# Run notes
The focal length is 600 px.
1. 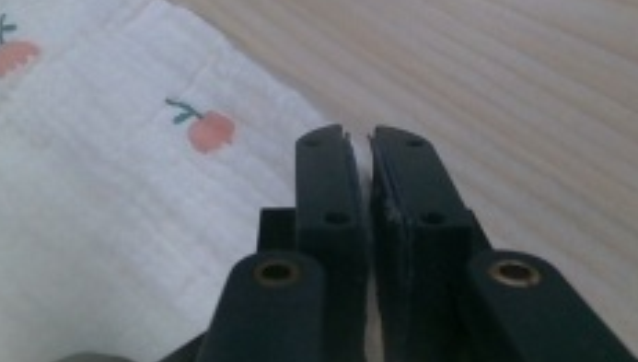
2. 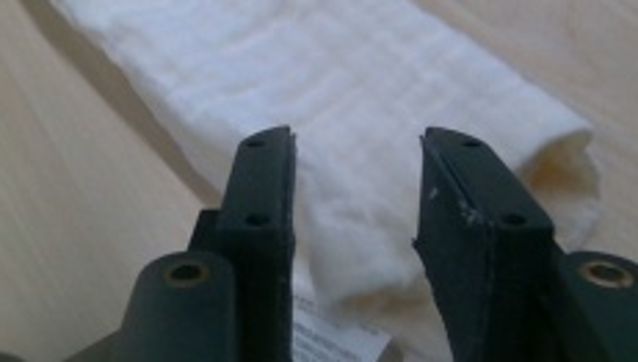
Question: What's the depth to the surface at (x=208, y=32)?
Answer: About 18.0 cm.

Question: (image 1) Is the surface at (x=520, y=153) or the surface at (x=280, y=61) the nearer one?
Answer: The surface at (x=520, y=153).

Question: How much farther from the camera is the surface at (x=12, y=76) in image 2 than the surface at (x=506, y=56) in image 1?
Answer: 4.4 cm.

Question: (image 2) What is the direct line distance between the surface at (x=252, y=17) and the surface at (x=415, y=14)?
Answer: About 4.9 cm.

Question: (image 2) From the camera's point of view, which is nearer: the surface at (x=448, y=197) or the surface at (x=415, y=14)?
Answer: The surface at (x=448, y=197).

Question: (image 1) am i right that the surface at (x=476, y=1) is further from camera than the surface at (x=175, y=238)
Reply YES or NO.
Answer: YES.

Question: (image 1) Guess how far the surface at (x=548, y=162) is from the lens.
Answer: About 13.9 cm.

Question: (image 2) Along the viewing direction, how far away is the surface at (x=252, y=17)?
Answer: About 17.9 cm.

